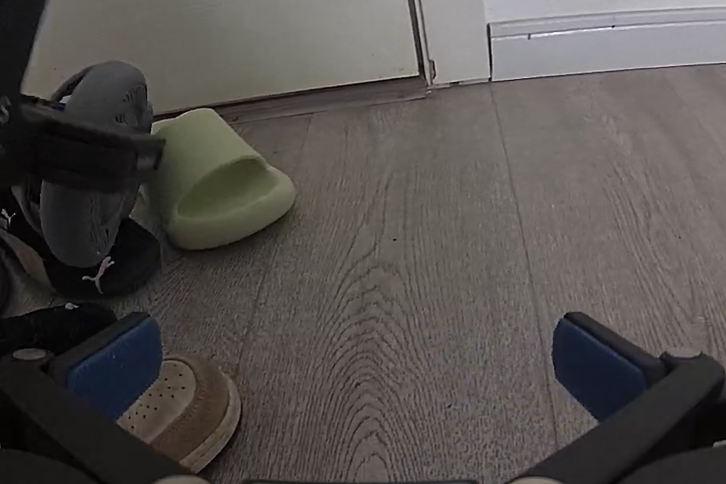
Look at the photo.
Sliding the white baseboard @ (722, 40) over to the pale green slide would move it in the image in this vertical direction: down.
Sliding the tan sneaker over to the pale green slide would move it in the image in this vertical direction: up.
In the image, the pale green slide is, relative to the white baseboard @ (722, 40), on the left.
In this photo, the way the tan sneaker must go, left or right, to reach the white baseboard @ (722, 40) is right.
Camera depth of the tan sneaker relative to the pale green slide: closer.
toward the tan sneaker, the camera-relative depth direction for the white baseboard @ (722, 40): closer
